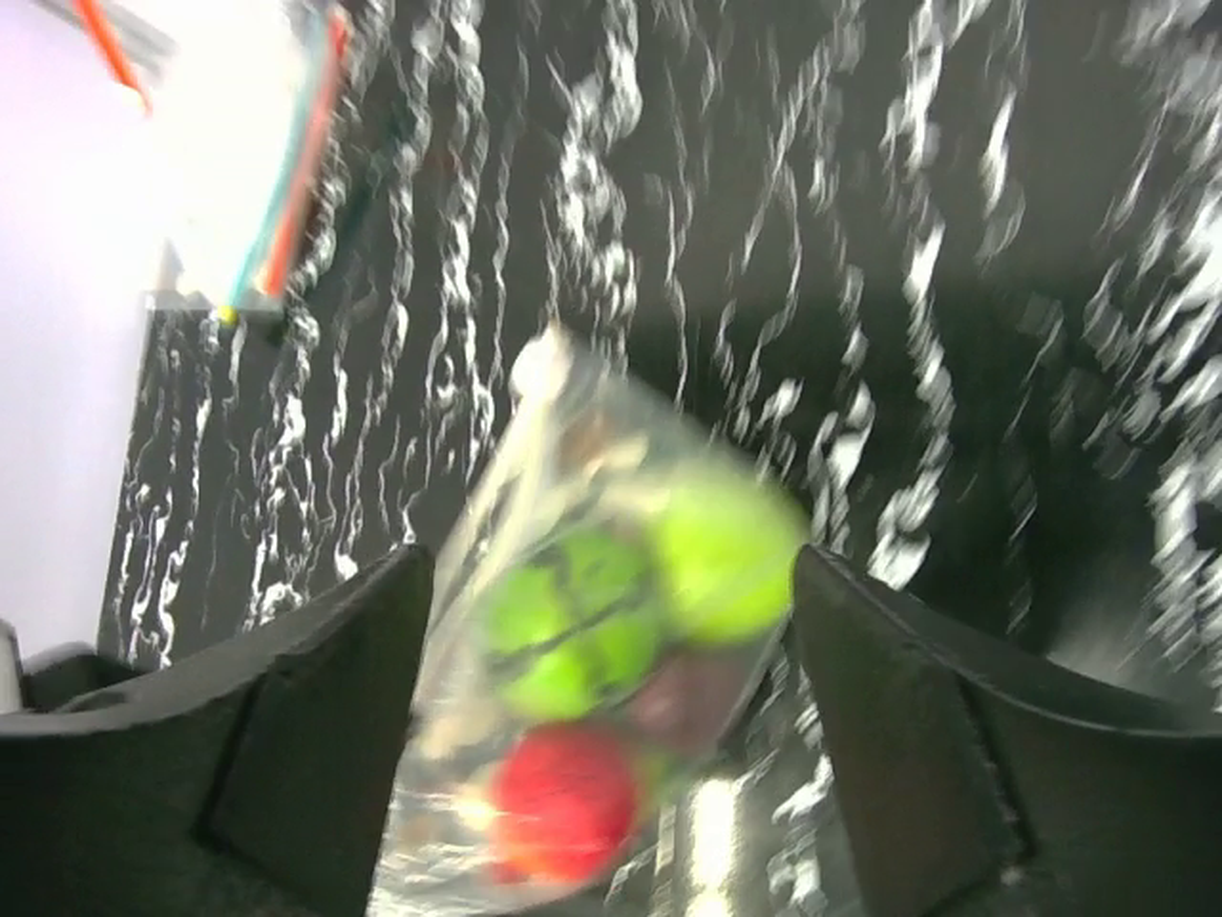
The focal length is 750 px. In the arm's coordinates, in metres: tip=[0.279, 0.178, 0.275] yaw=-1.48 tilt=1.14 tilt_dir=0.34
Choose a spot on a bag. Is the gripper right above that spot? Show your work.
Bag: pixel (524, 753)
Going straight down, the gripper lands at: (873, 596)
Gap right in the image ~ -0.111 m
Gap up in the image ~ -0.061 m
Image right, in the arm's axes = (cos(yaw), sin(yaw)) = (cos(-1.48), sin(-1.48)) = (0.091, -0.996)
Image up, in the arm's axes = (-sin(yaw), cos(yaw)) = (0.996, 0.091)
Move = gap right * image right + gap up * image up = -0.111 * (0.091, -0.996) + (-0.061) * (0.996, 0.091) = (-0.071, 0.105) m
New position = tip + move = (0.279, 0.178) + (-0.071, 0.105) = (0.208, 0.283) m
Length of the move = sqrt((-0.071)**2 + 0.105**2) = 0.127 m
Lined up (within 0.02 m)? 0.127 >= 0.02, so no
